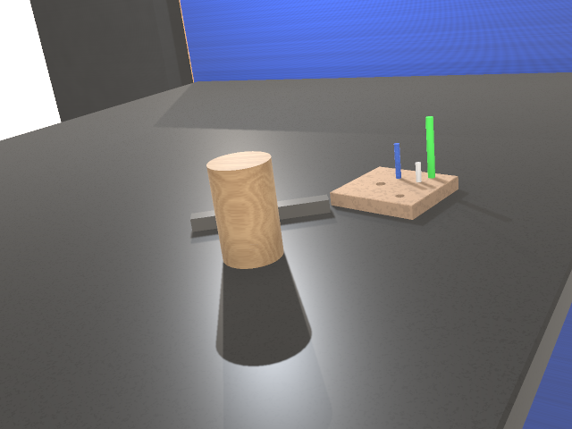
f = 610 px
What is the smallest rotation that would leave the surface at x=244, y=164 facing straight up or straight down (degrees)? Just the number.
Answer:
2
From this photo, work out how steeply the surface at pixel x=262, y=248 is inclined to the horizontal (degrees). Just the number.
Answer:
90
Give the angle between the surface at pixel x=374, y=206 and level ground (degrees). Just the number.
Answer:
90
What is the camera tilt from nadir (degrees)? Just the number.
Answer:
69
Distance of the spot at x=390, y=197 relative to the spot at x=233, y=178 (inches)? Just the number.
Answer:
5.6
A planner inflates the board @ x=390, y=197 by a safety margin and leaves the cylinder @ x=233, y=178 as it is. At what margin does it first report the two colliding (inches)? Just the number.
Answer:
3.2
